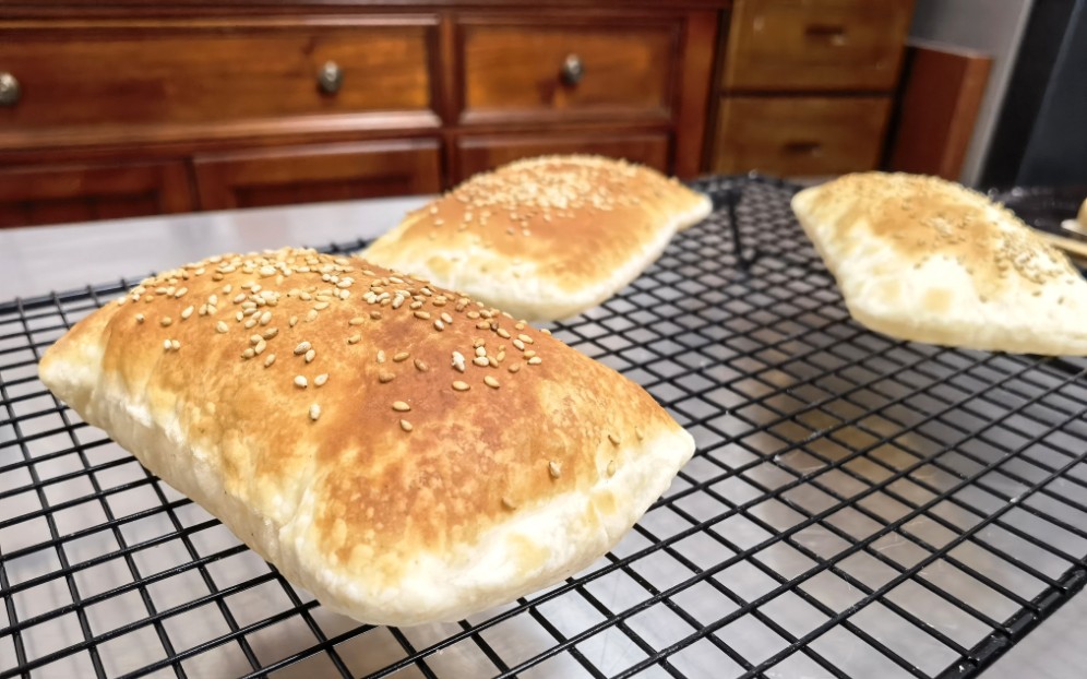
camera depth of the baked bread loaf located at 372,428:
19 cm
